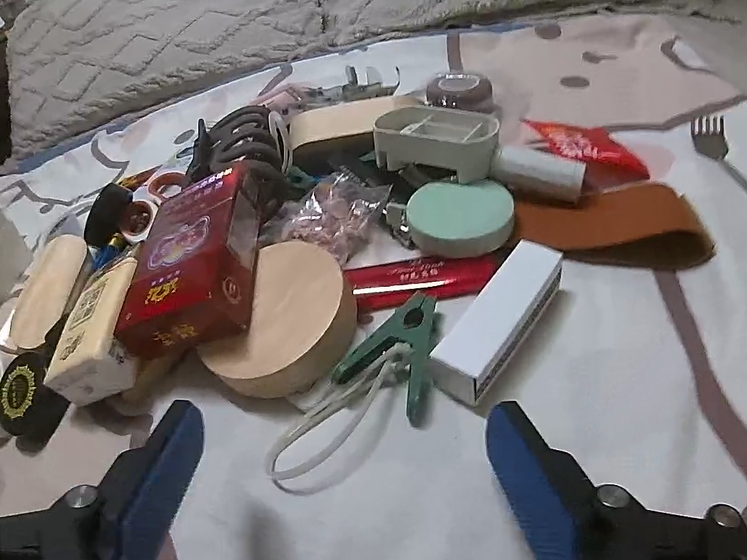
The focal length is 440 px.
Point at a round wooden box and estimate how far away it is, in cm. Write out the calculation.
Pixel: (282, 323)
Endpoints: (242, 395), (331, 255)
Apparent size = √((331 - 242)² + (395 - 255)²) = 166 px
True size ≈ 6.4 cm
Depth = focal length × true size / apparent size = 440 × 6.4 / 166 = 17.0 cm
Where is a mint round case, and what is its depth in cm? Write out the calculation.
Pixel: (457, 220)
Endpoints: (405, 221), (514, 218)
Apparent size = √((514 - 405)² + (221 - 218)²) = 109 px
True size ≈ 4.8 cm
Depth = focal length × true size / apparent size = 440 × 4.8 / 109 = 19.4 cm
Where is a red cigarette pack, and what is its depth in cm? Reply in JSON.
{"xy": [192, 271], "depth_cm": 16.1}
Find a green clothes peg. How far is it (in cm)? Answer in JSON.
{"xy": [402, 346], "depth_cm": 15.2}
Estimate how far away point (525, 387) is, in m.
0.139
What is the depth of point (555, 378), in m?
0.137
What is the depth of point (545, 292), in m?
0.150
